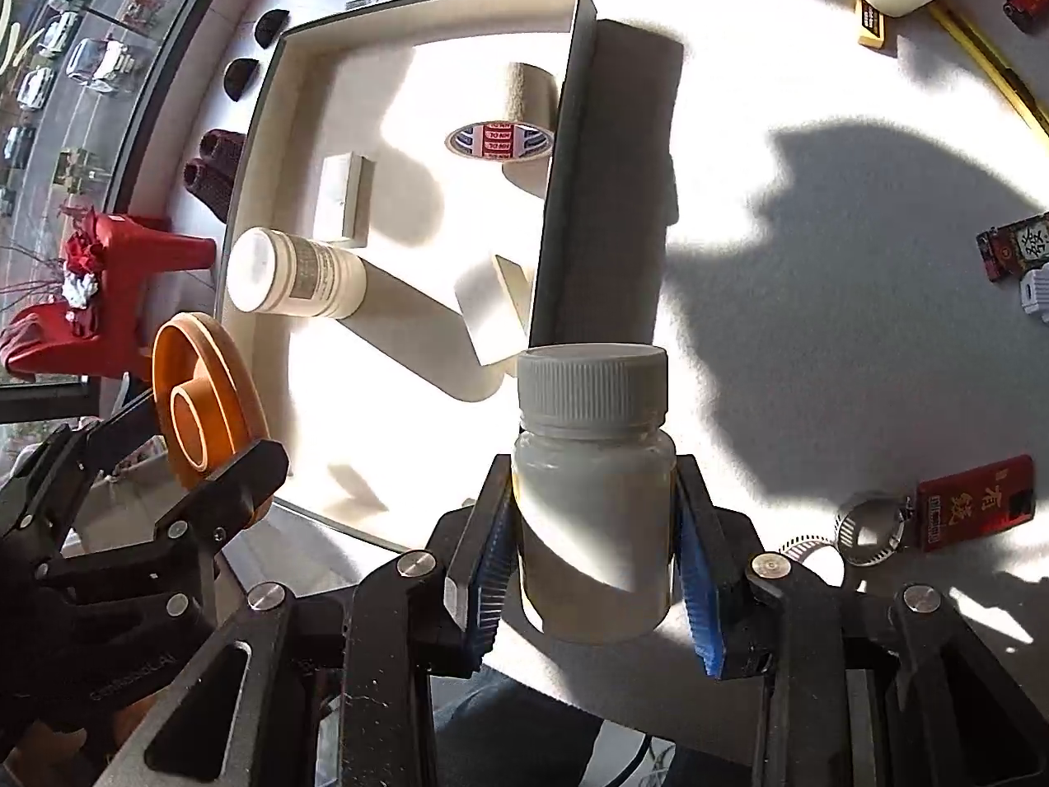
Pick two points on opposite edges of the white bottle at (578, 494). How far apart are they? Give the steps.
Actual size ≈ 3.2 cm
Endpoints: (513, 494), (673, 494)
Apparent size = 673 - 513 = 160 px
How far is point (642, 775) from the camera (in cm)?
74.8
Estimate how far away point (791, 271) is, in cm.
21.4
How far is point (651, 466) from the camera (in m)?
0.096
